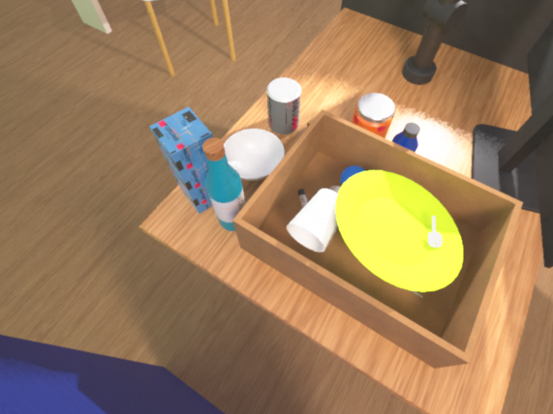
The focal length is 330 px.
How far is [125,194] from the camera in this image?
1.61m

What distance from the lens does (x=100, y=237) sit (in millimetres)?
1503

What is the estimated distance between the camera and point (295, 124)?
0.78 meters

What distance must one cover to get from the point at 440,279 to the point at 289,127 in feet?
1.49

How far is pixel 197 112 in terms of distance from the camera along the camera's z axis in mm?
1861

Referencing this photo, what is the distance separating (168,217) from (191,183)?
130mm

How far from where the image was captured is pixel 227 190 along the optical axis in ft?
1.79

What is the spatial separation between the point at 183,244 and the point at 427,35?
0.73 metres

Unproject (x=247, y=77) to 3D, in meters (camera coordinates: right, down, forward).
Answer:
(-0.172, -0.772, 1.994)

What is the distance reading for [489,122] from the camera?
2.645 feet

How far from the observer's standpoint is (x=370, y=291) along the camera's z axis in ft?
1.99

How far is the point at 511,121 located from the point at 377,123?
0.40 m

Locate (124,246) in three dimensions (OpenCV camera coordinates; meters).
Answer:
(-0.664, 0.172, 1.480)

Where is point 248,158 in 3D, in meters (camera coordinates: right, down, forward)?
(-0.063, -0.111, 0.757)

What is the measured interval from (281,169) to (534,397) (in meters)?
1.32

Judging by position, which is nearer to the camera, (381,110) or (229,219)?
(229,219)

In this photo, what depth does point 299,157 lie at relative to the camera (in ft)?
2.18

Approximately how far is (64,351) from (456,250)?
2.468ft

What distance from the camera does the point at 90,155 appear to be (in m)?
1.73
